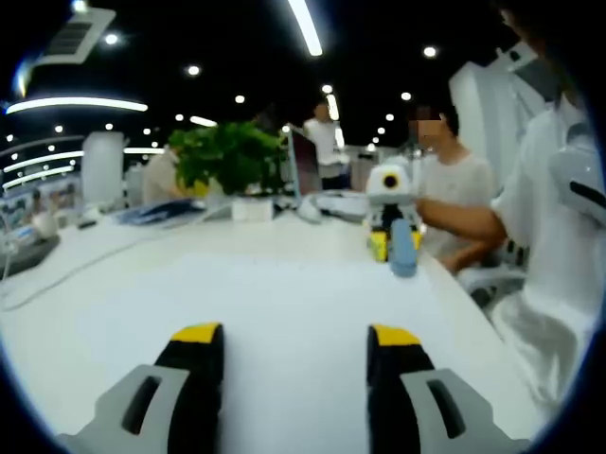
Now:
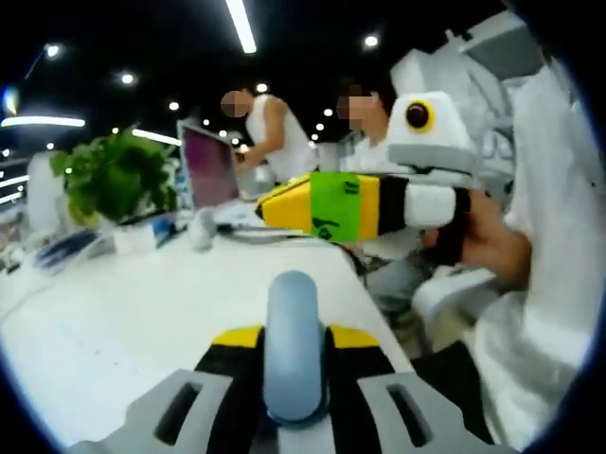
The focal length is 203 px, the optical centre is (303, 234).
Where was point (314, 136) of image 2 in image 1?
[375, 139]
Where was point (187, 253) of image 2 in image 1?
[300, 224]
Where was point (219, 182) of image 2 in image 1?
[312, 176]
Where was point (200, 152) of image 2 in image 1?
[300, 150]
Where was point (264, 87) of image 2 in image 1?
[329, 88]
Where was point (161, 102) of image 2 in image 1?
[226, 94]
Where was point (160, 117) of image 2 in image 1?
[223, 108]
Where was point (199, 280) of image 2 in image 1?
[328, 238]
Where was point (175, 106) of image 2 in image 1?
[241, 99]
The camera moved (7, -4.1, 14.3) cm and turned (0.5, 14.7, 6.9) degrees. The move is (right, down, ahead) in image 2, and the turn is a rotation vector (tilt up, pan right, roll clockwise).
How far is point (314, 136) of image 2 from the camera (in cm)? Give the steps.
Match in image 1: (375, 139)
Lens distortion: too large to triangulate
Depth by eye ≈ 556.0 cm
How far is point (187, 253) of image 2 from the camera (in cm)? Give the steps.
Match in image 1: (300, 224)
Lens distortion: too large to triangulate
Depth by eye ≈ 28.4 cm
